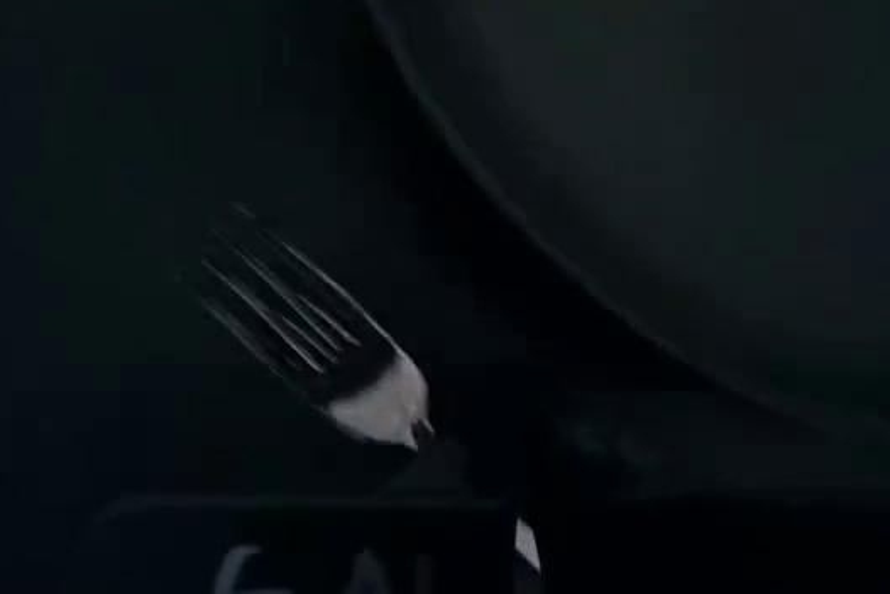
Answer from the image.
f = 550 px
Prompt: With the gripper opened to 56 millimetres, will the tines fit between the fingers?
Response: yes

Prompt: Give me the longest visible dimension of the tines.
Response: 47 millimetres

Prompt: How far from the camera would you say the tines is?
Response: 122 millimetres

